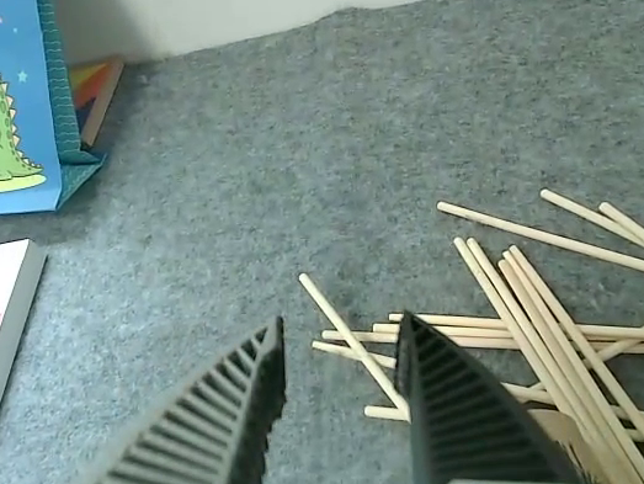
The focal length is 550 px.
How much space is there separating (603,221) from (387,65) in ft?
0.72

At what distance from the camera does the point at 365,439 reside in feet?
0.99

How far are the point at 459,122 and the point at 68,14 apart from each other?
37.6 cm

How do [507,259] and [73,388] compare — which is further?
[73,388]

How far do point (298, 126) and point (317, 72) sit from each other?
2.47 inches

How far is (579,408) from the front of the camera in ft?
0.87

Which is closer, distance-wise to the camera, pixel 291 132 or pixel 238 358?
pixel 238 358

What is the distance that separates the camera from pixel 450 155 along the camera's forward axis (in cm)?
38.8

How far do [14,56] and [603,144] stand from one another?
17.23 inches

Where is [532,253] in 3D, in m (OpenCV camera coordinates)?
(0.125, 0.007, 0.330)

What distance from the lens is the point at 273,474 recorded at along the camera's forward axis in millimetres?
305

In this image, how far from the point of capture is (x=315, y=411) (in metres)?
0.32

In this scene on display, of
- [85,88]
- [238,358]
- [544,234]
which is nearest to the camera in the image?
[238,358]

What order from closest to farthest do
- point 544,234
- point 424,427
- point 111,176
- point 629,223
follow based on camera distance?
1. point 424,427
2. point 629,223
3. point 544,234
4. point 111,176

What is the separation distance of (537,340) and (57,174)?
1.232 ft

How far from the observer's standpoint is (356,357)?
1.070 feet

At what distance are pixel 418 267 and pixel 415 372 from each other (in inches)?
9.44

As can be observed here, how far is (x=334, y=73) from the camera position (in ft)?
1.55

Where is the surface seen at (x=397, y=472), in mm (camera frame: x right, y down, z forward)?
(39, 119, 287)

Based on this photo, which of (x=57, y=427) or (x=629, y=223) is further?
(x=57, y=427)

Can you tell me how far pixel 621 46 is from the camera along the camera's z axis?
396mm

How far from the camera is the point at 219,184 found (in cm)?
43.9

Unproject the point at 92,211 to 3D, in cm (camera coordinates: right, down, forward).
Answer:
(-19.1, -2.6, 46.6)
